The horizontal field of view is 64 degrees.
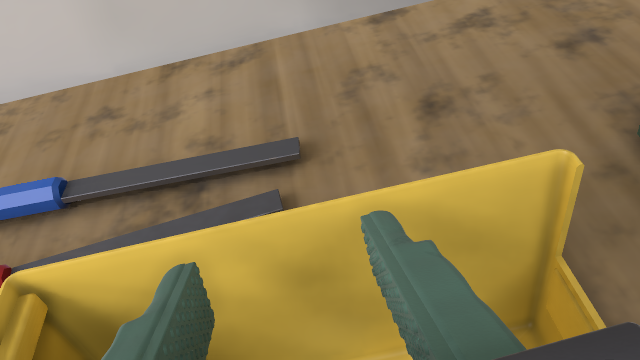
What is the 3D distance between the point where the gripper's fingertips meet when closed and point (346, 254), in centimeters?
4.9

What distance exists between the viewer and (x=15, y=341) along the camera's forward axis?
0.194 metres

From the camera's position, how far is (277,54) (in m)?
0.563

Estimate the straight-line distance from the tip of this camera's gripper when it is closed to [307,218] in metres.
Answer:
0.031

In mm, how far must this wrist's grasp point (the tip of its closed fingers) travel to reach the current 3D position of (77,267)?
92

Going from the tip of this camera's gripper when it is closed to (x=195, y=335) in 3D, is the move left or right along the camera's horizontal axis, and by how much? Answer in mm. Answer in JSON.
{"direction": "left", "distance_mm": 26}

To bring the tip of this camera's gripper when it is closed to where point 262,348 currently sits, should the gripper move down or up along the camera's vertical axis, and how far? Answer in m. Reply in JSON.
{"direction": "down", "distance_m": 0.055}

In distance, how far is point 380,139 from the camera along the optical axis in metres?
0.425

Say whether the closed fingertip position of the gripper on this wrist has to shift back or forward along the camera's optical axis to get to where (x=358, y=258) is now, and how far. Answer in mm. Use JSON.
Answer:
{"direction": "forward", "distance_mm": 46}

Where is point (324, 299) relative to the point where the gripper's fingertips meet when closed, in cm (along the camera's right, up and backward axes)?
(1.4, -2.6, -6.2)

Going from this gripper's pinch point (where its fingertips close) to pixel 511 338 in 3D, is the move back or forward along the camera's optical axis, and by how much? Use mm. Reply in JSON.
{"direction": "back", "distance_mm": 90}

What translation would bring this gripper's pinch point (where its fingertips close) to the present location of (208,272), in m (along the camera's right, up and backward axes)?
(-0.036, -0.008, -0.039)

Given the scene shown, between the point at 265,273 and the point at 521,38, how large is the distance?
39.2 centimetres

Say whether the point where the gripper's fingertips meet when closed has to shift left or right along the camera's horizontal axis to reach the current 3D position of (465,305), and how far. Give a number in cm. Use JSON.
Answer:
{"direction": "right", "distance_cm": 4.2}

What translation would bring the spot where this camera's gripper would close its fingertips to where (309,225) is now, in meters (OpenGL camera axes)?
(0.008, 0.013, -0.029)

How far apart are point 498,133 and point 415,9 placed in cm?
23.9

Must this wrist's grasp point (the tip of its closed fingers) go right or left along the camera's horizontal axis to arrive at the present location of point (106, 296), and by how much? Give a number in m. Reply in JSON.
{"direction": "left", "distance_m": 0.081}

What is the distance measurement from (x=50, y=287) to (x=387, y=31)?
440 millimetres

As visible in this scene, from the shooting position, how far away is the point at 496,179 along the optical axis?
208 millimetres

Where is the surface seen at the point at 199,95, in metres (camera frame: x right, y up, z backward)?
(-0.125, 0.087, -0.530)
